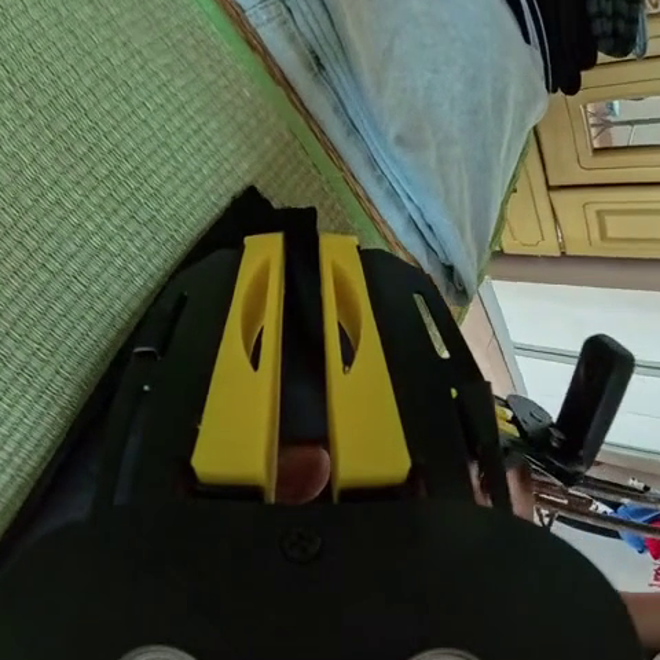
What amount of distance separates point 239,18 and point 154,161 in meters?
0.12

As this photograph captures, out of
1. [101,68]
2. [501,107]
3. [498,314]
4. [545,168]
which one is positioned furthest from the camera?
[498,314]

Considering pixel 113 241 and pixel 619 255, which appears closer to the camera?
pixel 113 241

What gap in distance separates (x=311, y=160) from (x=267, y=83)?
0.07m

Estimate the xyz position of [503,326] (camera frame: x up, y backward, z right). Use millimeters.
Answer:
(-6, -2061, 968)

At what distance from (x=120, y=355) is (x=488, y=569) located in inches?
7.82

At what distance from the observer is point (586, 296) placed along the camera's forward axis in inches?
59.84

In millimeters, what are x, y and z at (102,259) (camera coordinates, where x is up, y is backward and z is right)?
(34, -182, -121)

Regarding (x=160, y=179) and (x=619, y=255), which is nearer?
(x=160, y=179)

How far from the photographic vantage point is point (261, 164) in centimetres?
23.8

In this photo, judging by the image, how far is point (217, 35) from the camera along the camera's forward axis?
7.61 inches

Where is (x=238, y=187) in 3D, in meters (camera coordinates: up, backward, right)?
(0.090, -0.230, -0.058)

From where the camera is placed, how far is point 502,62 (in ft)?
1.16

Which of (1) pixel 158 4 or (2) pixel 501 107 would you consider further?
(2) pixel 501 107

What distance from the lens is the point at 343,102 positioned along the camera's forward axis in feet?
0.84

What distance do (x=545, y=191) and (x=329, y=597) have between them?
1.58 m

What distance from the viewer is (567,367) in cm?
204.1

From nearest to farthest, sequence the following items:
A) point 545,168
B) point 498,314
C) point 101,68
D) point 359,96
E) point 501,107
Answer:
point 101,68 → point 359,96 → point 501,107 → point 545,168 → point 498,314

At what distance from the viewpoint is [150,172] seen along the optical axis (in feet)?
0.62

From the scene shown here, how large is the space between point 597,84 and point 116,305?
1.35 metres

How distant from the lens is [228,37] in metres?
0.20

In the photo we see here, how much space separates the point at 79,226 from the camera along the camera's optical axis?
16.9cm

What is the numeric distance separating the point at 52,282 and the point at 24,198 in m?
0.04
